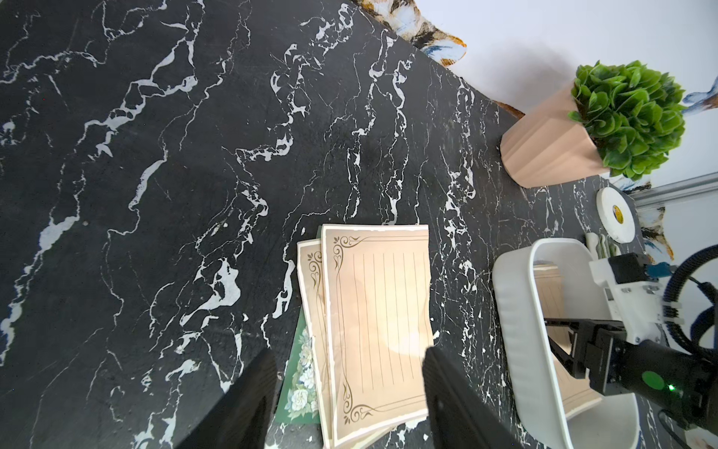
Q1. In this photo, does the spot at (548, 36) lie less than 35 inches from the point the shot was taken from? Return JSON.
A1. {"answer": true}

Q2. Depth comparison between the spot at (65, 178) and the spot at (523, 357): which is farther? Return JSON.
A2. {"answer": "spot at (523, 357)"}

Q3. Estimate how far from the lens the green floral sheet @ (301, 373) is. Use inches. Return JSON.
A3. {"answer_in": 9.2}

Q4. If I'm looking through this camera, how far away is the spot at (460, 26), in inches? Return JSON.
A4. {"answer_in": 15.6}

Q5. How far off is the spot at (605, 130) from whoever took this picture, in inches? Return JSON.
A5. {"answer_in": 11.9}

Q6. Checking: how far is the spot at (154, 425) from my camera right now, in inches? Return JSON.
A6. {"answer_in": 7.2}

